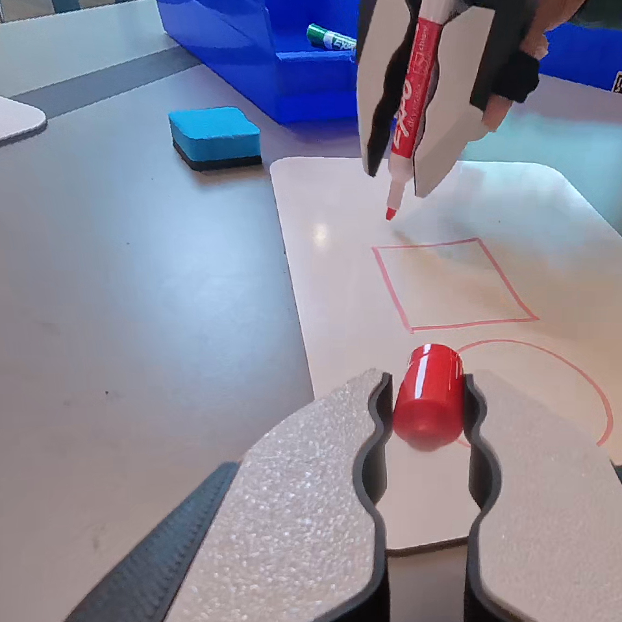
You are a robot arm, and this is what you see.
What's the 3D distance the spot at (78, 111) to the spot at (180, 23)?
18.7 centimetres

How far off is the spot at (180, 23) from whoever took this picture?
60.6 centimetres

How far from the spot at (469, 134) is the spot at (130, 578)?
27.5 centimetres

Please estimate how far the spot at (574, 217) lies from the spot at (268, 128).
25.2 centimetres

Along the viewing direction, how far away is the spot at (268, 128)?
47.1 centimetres

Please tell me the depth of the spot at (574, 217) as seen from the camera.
36.6 centimetres

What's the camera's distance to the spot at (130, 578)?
7.5 centimetres

